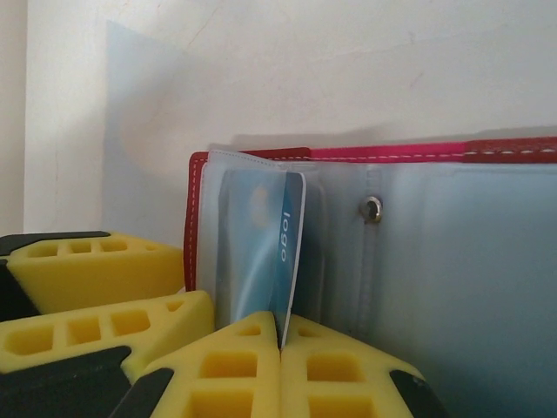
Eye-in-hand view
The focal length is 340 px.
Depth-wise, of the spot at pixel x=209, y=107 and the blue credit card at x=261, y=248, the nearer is the blue credit card at x=261, y=248.
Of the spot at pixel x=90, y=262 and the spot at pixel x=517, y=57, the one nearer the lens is the spot at pixel x=517, y=57.
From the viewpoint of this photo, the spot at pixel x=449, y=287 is 7.3 cm away.
